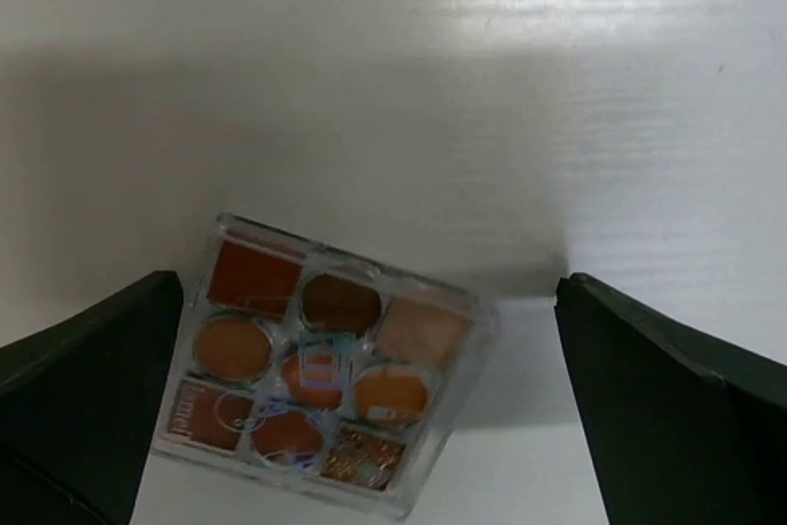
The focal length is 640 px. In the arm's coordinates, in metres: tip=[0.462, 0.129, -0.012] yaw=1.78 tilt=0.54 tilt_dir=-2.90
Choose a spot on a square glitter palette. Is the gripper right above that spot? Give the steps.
Square glitter palette: pixel (325, 367)
Spot straight below the gripper: (366, 282)
Error right in the picture ≈ -0.011 m
Error up in the picture ≈ -0.022 m
Picture right, in the arm's axes = (cos(yaw), sin(yaw)) = (cos(1.78), sin(1.78)) = (-0.208, 0.978)
Picture up, in the arm's axes = (-sin(yaw), cos(yaw)) = (-0.978, -0.208)
Move = error right × picture right + error up × picture up = -0.011 × (-0.208, 0.978) + (-0.022) × (-0.978, -0.208) = (0.024, -0.006) m
Goal = tip + move = (0.462, 0.129) + (0.024, -0.006) = (0.486, 0.123) m
Distance to move = √(0.024² + (-0.006)²) = 0.025 m
Lined up (within 0.02 m)? 0.025 ≥ 0.02, so no
